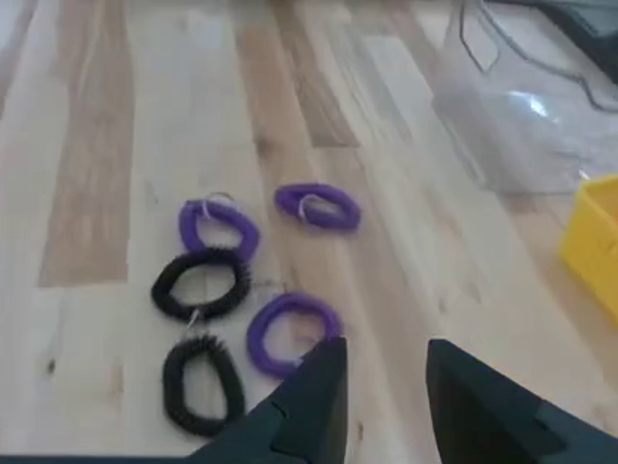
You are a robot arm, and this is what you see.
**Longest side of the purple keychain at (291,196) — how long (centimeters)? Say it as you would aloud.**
Six centimetres.

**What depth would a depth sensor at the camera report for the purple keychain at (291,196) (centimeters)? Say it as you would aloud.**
Thirty-three centimetres.

